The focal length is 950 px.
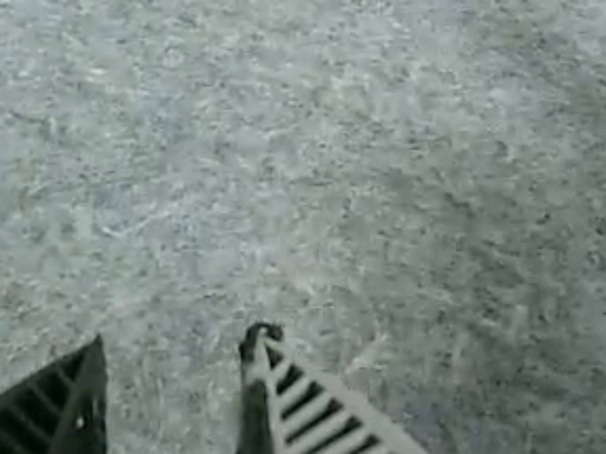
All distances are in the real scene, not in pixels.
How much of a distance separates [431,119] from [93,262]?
0.383 feet

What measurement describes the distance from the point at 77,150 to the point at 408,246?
0.303 ft

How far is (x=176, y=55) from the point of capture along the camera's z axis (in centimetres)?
28.5

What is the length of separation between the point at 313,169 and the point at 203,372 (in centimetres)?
7.4

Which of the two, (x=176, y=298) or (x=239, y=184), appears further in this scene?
(x=239, y=184)

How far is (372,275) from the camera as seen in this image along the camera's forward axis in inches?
9.84

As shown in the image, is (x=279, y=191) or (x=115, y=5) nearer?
(x=279, y=191)

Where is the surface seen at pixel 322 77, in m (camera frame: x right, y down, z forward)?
(0.006, -0.046, 0.294)

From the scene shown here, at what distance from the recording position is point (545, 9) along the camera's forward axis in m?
0.34

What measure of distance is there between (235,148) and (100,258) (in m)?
0.06

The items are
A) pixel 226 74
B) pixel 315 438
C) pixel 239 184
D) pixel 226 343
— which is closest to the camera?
pixel 315 438

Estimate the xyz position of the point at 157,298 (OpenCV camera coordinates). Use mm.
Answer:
(-35, 18, 229)

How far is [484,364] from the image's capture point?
0.791 feet

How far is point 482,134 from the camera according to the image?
29.4 cm

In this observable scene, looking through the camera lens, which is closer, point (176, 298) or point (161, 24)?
point (176, 298)

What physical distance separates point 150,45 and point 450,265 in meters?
0.11

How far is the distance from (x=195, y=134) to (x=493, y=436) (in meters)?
0.11

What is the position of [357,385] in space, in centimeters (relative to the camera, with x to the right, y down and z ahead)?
(1.3, 3.7, 22.8)

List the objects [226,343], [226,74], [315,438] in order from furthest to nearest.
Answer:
[226,74] → [226,343] → [315,438]

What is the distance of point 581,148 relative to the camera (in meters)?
0.30

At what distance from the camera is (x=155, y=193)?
25.0 cm

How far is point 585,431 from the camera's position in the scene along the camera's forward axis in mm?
236

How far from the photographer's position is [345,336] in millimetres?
236
